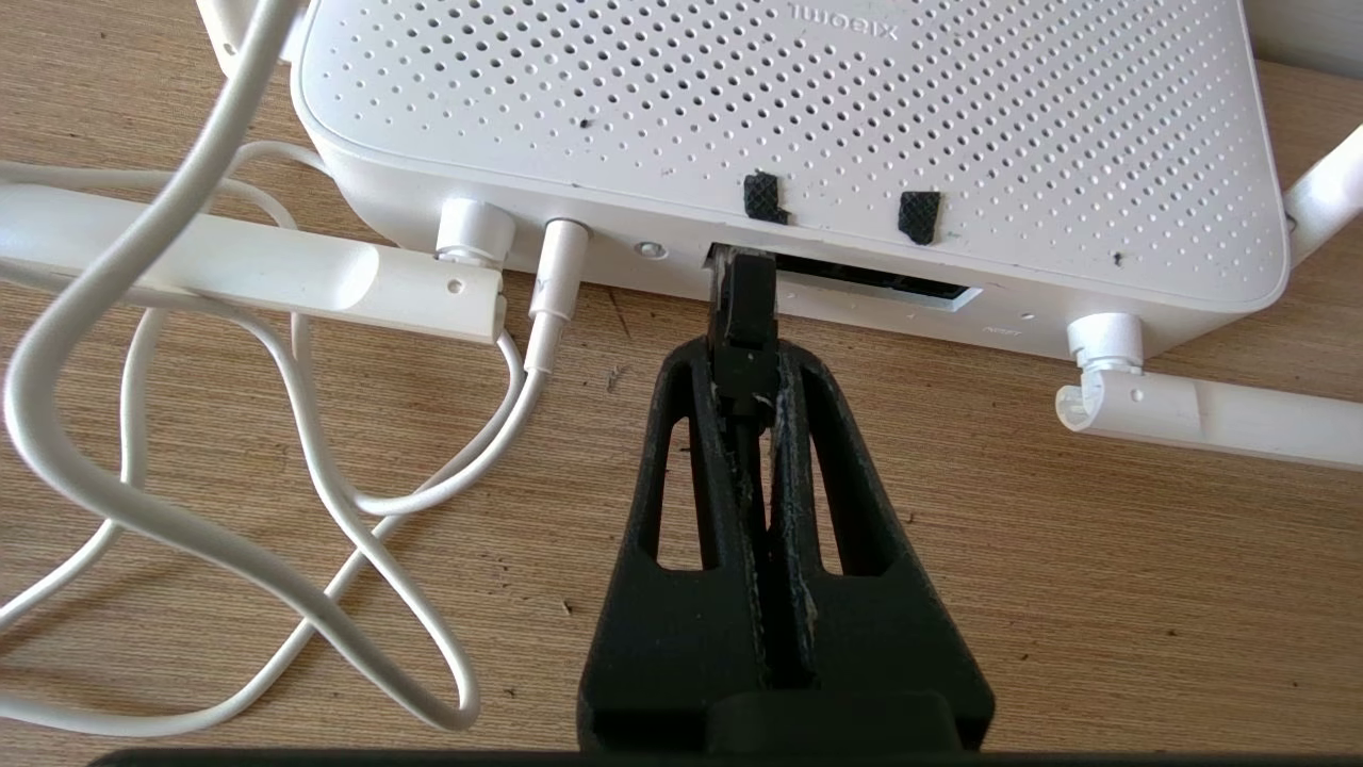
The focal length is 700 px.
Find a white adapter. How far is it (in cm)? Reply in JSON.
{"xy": [584, 110], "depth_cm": 12.8}
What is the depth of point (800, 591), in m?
0.082
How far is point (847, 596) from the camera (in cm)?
8.1
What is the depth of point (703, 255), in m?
0.141
